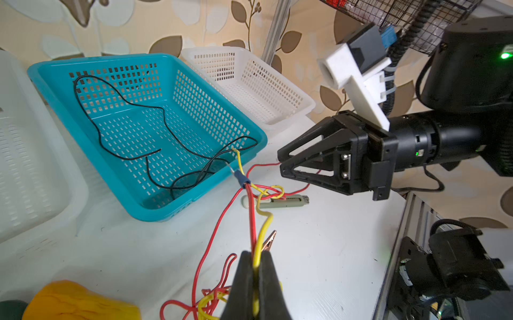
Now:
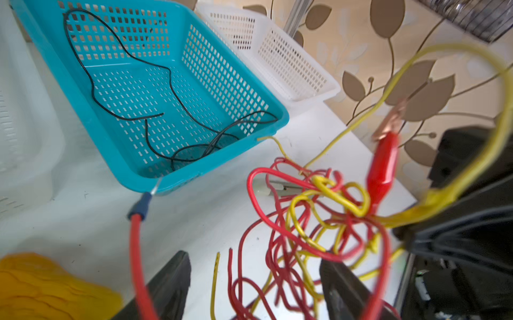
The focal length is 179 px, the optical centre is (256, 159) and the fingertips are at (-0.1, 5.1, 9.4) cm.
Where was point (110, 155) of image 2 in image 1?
[119, 193]
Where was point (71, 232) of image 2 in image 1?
[93, 260]
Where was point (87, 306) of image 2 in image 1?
[113, 316]
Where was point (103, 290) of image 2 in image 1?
[124, 304]
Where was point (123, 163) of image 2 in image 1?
[130, 197]
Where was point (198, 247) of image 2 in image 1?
[198, 261]
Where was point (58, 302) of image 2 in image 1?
[91, 314]
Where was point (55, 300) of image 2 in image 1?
[89, 313]
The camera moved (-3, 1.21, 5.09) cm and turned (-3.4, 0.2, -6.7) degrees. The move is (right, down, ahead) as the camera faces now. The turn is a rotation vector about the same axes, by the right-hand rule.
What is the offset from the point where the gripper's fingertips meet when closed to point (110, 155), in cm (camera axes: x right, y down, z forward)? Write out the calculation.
Match in image 1: (119, 193)
Lens distortion: small, but non-square pixels can throw off triangulation
Depth by eye ≈ 16.0 cm
Right of the camera = (x − centre x) × depth ÷ focal length = (110 − 256) × 16.0 ÷ 179 = -13.1 cm
Down from the camera = (y − centre y) × depth ÷ focal length = (155 − 159) × 16.0 ÷ 179 = -0.4 cm
From the fingertips = (right, down, depth) − fingertips = (-13.1, -0.4, 16.0) − (-0.1, 5.1, 9.4) = (-13.0, -5.5, 6.6) cm
Between the fingers? no
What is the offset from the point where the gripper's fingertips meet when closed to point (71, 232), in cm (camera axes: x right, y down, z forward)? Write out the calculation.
Match in image 1: (93, 260)
Lens distortion: small
Corrected for the turn = (93, 260) rotated by (3.4, -0.2, 6.7) degrees = (87, 228)
Parallax in x = 87 − 71 = 16 px
Pixels from centre = 87 − 256 = -169 px
Depth = (focal length × move right − pixels from centre × move ahead) ÷ parallax = (179 × (-3) − (-169) × 5.09) ÷ 16 = (-537 − (-860.21)) ÷ 16 = 323.21 ÷ 16 = 20.2 cm
Right of the camera ≈ -20.9 cm
Down from the camera ≈ 7.7 cm
From the fingertips = (right, down, depth) − fingertips = (-20.9, 7.7, 20.2) − (-0.1, 5.1, 9.4) = (-20.8, 2.6, 10.8) cm
Between the fingers? no
